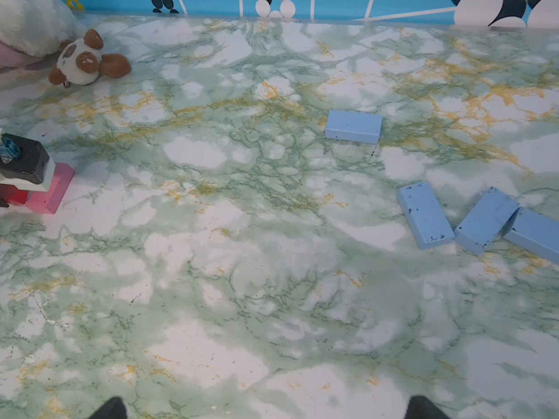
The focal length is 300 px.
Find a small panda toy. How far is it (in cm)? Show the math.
Pixel: (78, 68)
Edge pixels: (82, 37), (91, 82)
Span in pixels = √((91 − 82)² + (82 − 37)²) = 46 px
True span ≈ 6.2 cm
Depth = focal length × true span / span in pixels = 300 × 6.2 / 46 = 40.4 cm
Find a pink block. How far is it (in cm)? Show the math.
Pixel: (42, 203)
Edge pixels: (38, 212), (62, 163)
Span in pixels = √((62 − 38)² + (212 − 163)²) = 55 px
True span ≈ 6.4 cm
Depth = focal length × true span / span in pixels = 300 × 6.4 / 55 = 34.9 cm
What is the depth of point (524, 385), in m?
0.239
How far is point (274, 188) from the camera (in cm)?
33.7
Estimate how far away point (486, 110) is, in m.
0.351
